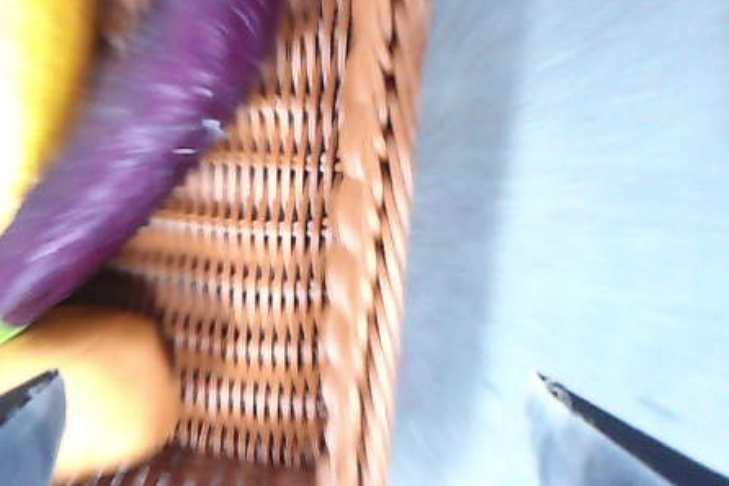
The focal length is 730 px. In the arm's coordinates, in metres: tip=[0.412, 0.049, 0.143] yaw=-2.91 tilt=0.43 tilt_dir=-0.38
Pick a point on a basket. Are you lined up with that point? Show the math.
Basket: at (268, 267)
Going straight down, the gripper lands at: (406, 306)
Error right in the picture ≈ -0.059 m
Error up in the picture ≈ 0.002 m
Picture right, in the arm's axes = (cos(yaw), sin(yaw)) = (cos(-2.91), sin(-2.91)) = (-0.973, -0.230)
Picture up, in the arm's axes = (-sin(yaw), cos(yaw)) = (0.230, -0.973)
Move = error right · picture right + error up · picture up = -0.059 · (-0.973, -0.230) + 0.002 · (0.230, -0.973) = (0.058, 0.012) m
New position = tip + move = (0.412, 0.049) + (0.058, 0.012) = (0.470, 0.061) m
Distance to move = √(0.058² + 0.012²) = 0.059 m
Lined up (within 0.02 m)? 0.059 ≥ 0.02, so no
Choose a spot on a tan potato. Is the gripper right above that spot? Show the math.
Tan potato: at (108, 355)
Going straight down, the gripper lands at: (406, 306)
Error right in the picture ≈ -0.097 m
Error up in the picture ≈ -0.024 m
Picture right, in the arm's axes = (cos(yaw), sin(yaw)) = (cos(-2.91), sin(-2.91)) = (-0.973, -0.230)
Picture up, in the arm's axes = (-sin(yaw), cos(yaw)) = (0.230, -0.973)
Move = error right · picture right + error up · picture up = -0.097 · (-0.973, -0.230) + (-0.024) · (0.230, -0.973) = (0.089, 0.046) m
New position = tip + move = (0.412, 0.049) + (0.089, 0.046) = (0.501, 0.095) m
Distance to move = √(0.089² + 0.046²) = 0.100 m
Lined up (within 0.02 m)? 0.100 ≥ 0.02, so no
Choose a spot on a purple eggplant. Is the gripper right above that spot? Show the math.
Purple eggplant: at (162, 102)
Going straight down, the gripper lands at: (406, 306)
Error right in the picture ≈ -0.068 m
Error up in the picture ≈ 0.056 m
Picture right, in the arm's axes = (cos(yaw), sin(yaw)) = (cos(-2.91), sin(-2.91)) = (-0.973, -0.230)
Picture up, in the arm's axes = (-sin(yaw), cos(yaw)) = (0.230, -0.973)
Move = error right · picture right + error up · picture up = -0.068 · (-0.973, -0.230) + 0.056 · (0.230, -0.973) = (0.079, -0.039) m
New position = tip + move = (0.412, 0.049) + (0.079, -0.039) = (0.491, 0.010) m
Distance to move = √(0.079² + (-0.039)²) = 0.088 m
Lined up (within 0.02 m)? 0.088 ≥ 0.02, so no
